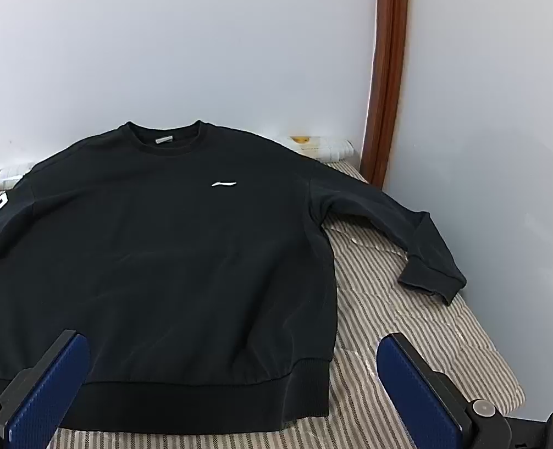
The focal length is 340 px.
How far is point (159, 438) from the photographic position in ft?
0.861

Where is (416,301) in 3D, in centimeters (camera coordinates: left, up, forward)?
(-20.1, -10.6, 44.6)

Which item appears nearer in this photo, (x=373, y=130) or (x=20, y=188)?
(x=20, y=188)

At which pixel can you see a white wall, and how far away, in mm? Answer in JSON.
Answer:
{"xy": [199, 27], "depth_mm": 589}

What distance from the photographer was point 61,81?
1.826 ft

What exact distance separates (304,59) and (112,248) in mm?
553

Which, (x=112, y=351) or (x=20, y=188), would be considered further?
(x=20, y=188)

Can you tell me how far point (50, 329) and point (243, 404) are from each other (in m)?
0.244

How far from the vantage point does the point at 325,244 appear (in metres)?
0.453

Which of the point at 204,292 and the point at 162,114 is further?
the point at 162,114

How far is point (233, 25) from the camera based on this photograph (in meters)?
0.604

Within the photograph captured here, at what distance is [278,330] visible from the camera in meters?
0.355

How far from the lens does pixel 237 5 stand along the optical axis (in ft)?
1.909

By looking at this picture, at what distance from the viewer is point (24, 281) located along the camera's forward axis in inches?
14.71

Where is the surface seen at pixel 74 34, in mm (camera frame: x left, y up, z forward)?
(389, 389, 513)

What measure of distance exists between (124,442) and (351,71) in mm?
805

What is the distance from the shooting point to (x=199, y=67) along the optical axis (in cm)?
63.6

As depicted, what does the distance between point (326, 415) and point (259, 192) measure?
398 millimetres
